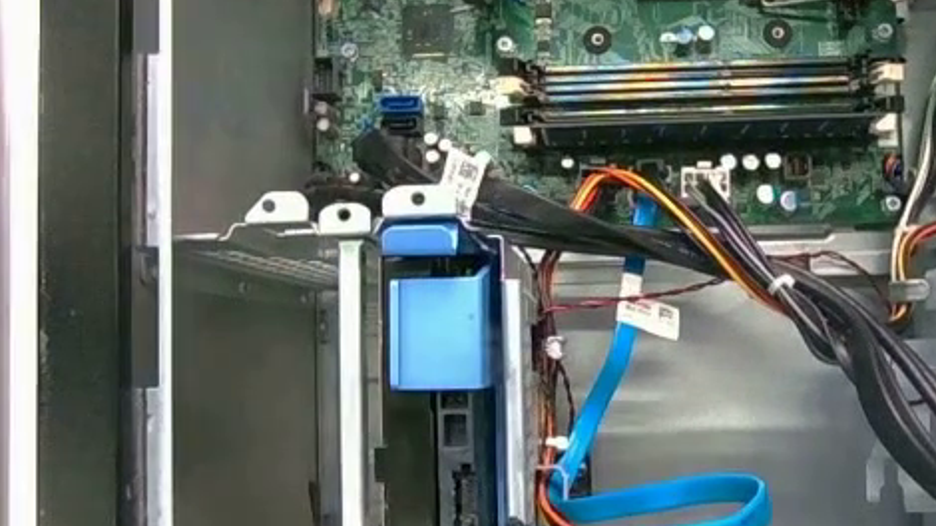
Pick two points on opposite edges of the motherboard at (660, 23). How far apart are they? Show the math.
Real size ≈ 24.3 cm
Opposite edges: (314, 18), (898, 27)
Apparent size = √((898 − 314)² + (27 − 18)²) = 584 px
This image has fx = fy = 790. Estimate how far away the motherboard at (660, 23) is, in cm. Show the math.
Depth = focal length × real size / apparent size = 790 × 24.3 / 584 = 32.9 cm
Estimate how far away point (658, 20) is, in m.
0.33
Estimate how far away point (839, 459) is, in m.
0.34
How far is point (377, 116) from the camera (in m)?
0.33
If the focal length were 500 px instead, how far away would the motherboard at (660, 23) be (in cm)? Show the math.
Depth = focal length × real size / apparent size = 500 × 24.3 / 584 = 20.8 cm
